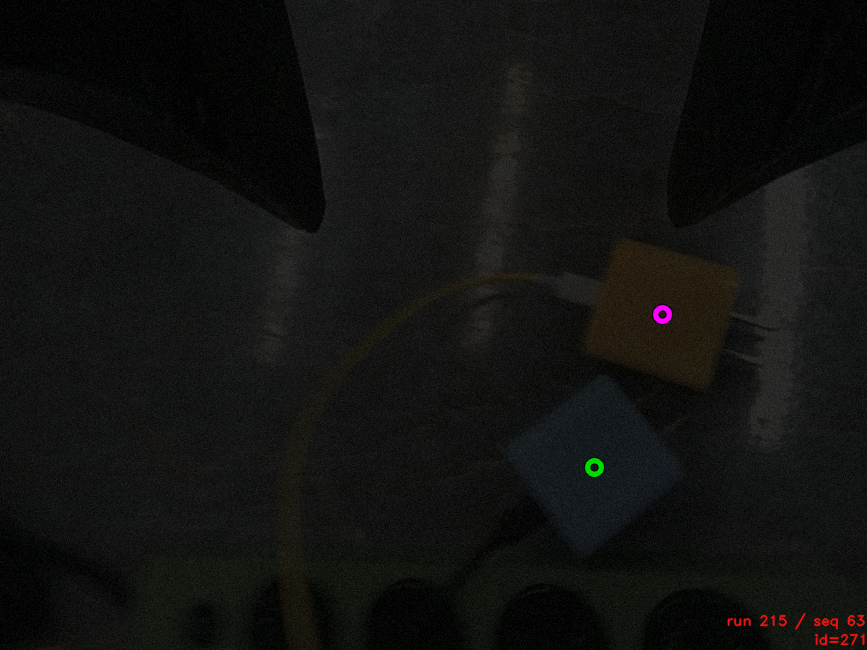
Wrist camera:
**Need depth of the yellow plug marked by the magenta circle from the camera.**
0.202 m

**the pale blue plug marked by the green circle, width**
0.042 m

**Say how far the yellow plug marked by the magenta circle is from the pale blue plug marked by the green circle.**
0.053 m

